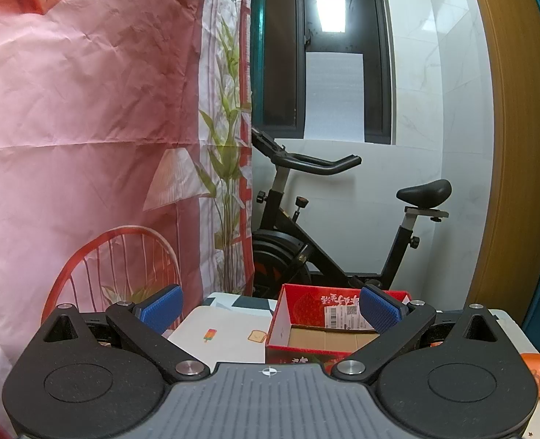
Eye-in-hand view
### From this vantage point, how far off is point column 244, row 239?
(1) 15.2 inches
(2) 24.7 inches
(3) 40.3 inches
3

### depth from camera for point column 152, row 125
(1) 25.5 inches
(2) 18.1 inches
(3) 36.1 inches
2

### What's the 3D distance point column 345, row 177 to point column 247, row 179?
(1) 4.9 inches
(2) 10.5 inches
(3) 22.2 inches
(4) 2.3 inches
3

